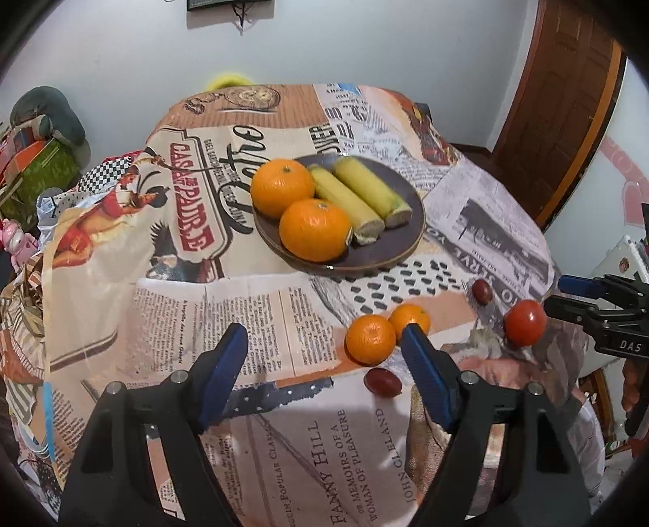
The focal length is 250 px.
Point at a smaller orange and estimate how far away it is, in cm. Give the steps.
Pixel: (370, 339)
Edge pixels: (359, 362), (382, 316)
Apparent size = √((382 − 359)² + (362 − 316)²) = 51 px
Actual size ≈ 3.7 cm
Depth = focal length × actual size ÷ apparent size = 250 × 3.7 ÷ 51 = 18.1 cm
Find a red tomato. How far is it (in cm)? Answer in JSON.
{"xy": [526, 321], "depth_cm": 18.2}
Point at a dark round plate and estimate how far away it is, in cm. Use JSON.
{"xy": [395, 244], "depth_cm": 24.5}
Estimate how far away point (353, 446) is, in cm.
13.1
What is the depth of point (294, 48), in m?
0.892
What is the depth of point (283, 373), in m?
0.169
